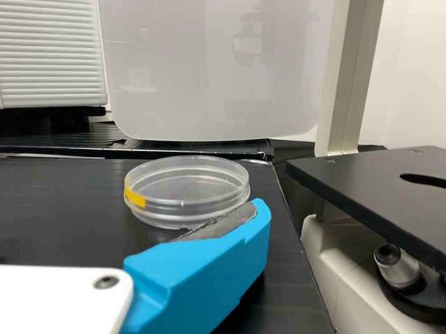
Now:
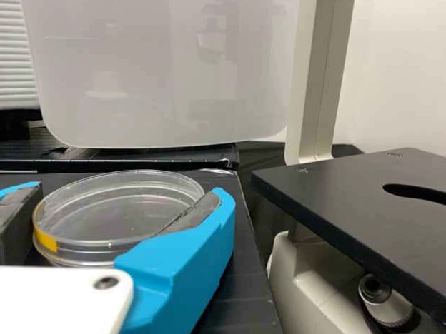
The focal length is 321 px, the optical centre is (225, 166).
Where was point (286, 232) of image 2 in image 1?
[315, 215]
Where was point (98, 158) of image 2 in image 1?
[154, 149]
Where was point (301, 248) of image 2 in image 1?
[327, 228]
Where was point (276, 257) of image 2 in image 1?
[305, 236]
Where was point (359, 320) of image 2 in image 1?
[377, 287]
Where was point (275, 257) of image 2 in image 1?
[304, 236]
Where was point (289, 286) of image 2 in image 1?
[316, 261]
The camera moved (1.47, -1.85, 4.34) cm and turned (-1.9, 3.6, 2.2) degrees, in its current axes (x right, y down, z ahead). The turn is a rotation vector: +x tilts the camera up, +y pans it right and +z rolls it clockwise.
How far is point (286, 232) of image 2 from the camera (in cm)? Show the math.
Match in image 1: (315, 215)
Lens distortion: small
Without the rotation = (315, 215) rotated by (1.9, -3.6, -2.2) degrees = (295, 200)
Disparity in y = 200 - 232 = -32 px
Pixels from centre = 200 - 166 = 34 px
Depth = (focal length · move down - pixels from centre · move ahead) / disparity = (321 · (-1.85) - 34 · 4.34) / (-32) = (-593.85 - 147.56) / (-32) = -741.41 / (-32) = 23.2 cm
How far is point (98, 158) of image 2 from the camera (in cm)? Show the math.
Match in image 1: (154, 149)
Lens distortion: small
Without the rotation = (154, 149) rotated by (1.9, -3.6, -2.2) degrees = (132, 141)
Disparity in x = 132 - 98 = 34 px
Pixels from centre = 132 - 225 = -93 px
Depth = (focal length · move right - pixels from centre · move ahead) / disparity = (321 · 1.47 - (-93) · 4.34) / 34 = (471.87 - (-403.62)) / 34 = 875.49 / 34 = 25.7 cm
